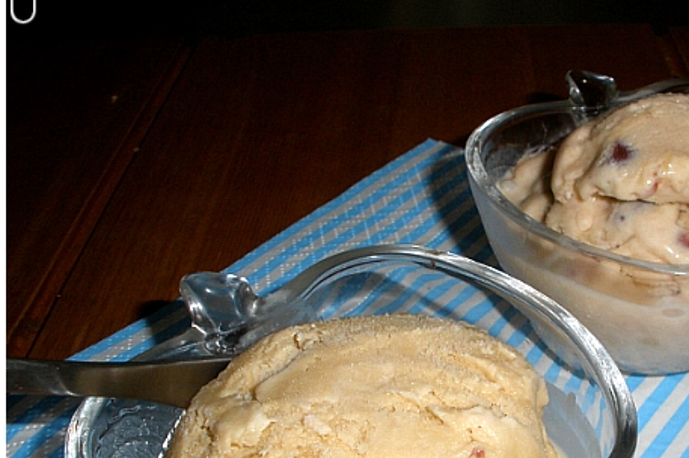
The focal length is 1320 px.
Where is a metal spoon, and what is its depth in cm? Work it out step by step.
Position in the image: (113, 378)
Opposite edges: (8, 378), (219, 372)
Apparent size = √((219 − 8)² + (378 − 372)²) = 211 px
Actual size ≈ 4.7 cm
Depth = focal length × actual size / apparent size = 1320 × 4.7 / 211 = 29.4 cm
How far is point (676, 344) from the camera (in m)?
0.339
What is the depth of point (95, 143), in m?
0.438
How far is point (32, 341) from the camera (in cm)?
35.6
